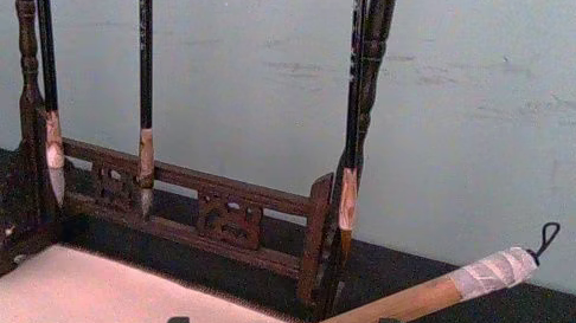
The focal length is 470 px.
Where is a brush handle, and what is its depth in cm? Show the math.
Position in the image: (506, 267)
Edges: (405, 290), (415, 319)
Span in the image = √((415 − 405)² + (319 − 290)²) = 31 px
Actual span ≈ 1.3 cm
Distance = focal length × actual span / span in the image = 470 × 1.3 / 31 = 19.7 cm
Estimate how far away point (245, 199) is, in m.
0.32
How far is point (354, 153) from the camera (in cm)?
26.3
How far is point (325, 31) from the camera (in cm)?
41.6
